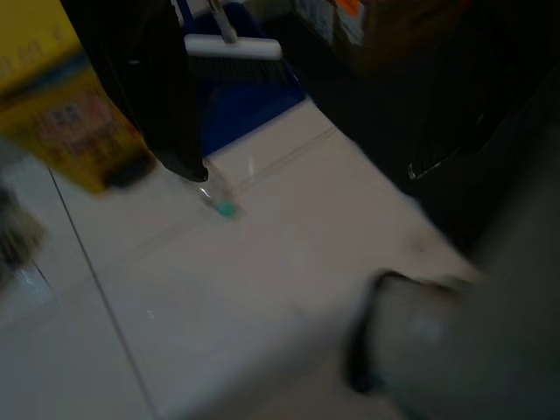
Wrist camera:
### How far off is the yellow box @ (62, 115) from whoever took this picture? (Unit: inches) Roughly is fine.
18

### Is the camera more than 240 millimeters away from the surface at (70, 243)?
Yes.

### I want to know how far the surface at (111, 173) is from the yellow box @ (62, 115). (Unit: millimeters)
156

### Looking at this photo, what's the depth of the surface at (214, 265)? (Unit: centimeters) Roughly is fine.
54

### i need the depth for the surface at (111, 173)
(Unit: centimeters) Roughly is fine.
60

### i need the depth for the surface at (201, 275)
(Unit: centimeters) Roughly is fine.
53

